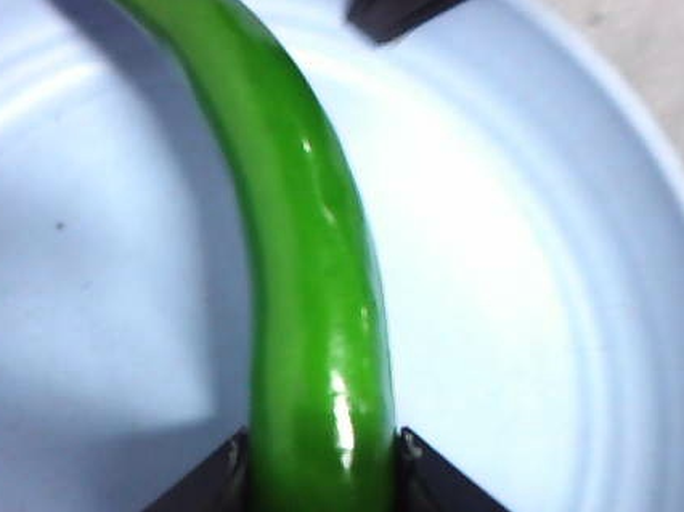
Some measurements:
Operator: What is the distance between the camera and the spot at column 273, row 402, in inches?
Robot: Approximately 5.3in.
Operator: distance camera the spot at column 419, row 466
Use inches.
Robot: Approximately 5.0in.
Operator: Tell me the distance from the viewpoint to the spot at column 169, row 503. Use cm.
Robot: Approximately 10.9cm.
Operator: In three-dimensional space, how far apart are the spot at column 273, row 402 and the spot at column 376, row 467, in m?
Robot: Approximately 0.022m.
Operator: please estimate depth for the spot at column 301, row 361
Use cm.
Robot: Approximately 13.4cm.
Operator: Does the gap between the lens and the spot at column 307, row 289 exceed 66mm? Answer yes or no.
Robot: Yes.
